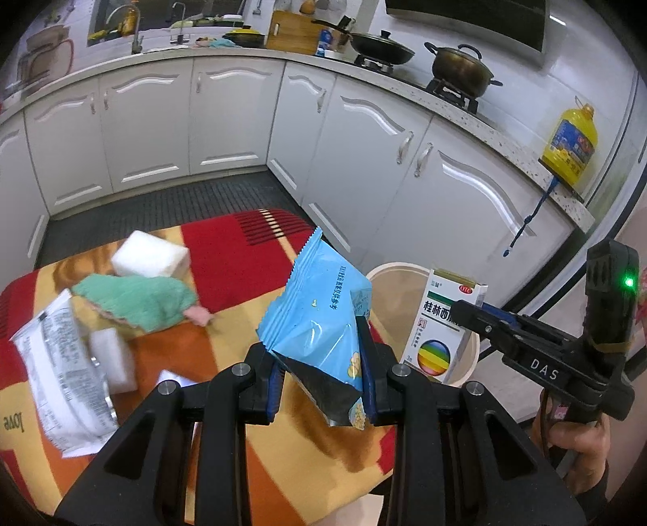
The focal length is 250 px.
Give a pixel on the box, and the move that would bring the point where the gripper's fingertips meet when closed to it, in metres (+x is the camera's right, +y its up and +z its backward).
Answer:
(443,328), offset (0.102, -0.018, -0.052)

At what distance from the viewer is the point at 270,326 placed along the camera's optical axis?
95 mm

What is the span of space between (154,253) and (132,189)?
1210 mm

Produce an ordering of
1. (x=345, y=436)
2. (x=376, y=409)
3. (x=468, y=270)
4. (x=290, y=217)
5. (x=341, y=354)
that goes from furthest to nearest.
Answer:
(x=468, y=270)
(x=290, y=217)
(x=345, y=436)
(x=341, y=354)
(x=376, y=409)

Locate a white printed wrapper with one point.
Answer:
[61,372]

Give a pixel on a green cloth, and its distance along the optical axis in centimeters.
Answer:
(138, 304), 17.7 centimeters

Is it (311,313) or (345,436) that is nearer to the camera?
(311,313)

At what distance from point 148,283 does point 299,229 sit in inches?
9.18

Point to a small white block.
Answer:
[113,360]

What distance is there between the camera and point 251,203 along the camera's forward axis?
1.228 meters

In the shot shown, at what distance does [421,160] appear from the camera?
23.51 inches

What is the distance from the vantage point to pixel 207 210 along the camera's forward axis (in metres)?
1.120

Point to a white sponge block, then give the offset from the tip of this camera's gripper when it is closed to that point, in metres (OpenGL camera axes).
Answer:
(150, 259), offset (-0.191, 0.040, -0.103)

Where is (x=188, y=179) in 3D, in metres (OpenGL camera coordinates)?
(-0.743, 0.477, -1.215)

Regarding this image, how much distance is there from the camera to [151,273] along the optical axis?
0.735 ft

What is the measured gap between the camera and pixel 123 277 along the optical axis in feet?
0.614

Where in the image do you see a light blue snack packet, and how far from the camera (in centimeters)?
[320, 320], 9.8 centimeters

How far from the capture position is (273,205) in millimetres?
1255

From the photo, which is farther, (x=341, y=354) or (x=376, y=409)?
(x=341, y=354)

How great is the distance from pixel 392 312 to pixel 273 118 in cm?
120.0

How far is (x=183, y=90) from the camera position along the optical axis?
816 millimetres

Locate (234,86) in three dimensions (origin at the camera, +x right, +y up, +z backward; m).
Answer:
(-0.422, 0.875, -0.948)

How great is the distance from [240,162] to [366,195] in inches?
34.47
